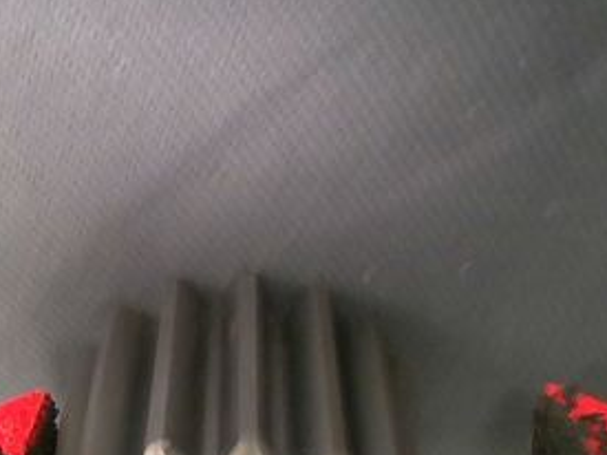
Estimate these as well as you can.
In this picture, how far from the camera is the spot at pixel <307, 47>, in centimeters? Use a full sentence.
Along the camera's viewing axis, the spot at pixel <307, 47> is 8.1 centimeters out.

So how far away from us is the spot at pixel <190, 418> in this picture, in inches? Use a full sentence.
The spot at pixel <190, 418> is at a depth of 3.2 inches.

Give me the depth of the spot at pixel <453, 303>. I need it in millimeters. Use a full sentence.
The range from the camera to the spot at pixel <453, 303> is 100 millimeters.

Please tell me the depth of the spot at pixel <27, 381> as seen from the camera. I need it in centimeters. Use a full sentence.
In this image, the depth of the spot at pixel <27, 381> is roughly 10.6 centimeters.

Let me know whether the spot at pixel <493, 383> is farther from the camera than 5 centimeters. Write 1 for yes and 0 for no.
1

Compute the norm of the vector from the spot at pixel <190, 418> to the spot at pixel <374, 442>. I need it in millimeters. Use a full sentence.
The 3D distance between the spot at pixel <190, 418> and the spot at pixel <374, 442> comes to 18 millimeters.

